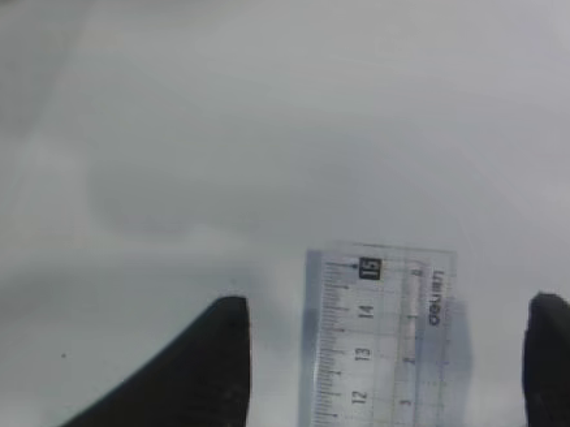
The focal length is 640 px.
The along-axis distance from the fingertips to the ruler at (380, 298) works out to 4 cm.
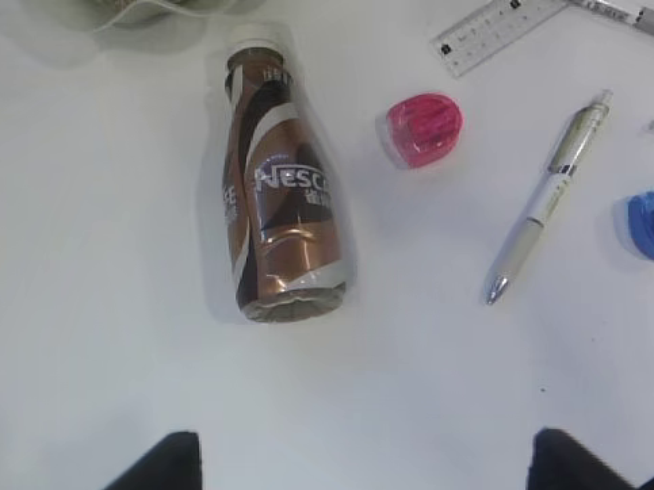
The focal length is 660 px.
The along-axis distance from the fingertips to the coffee bottle at (282, 233) works out to 22 cm.
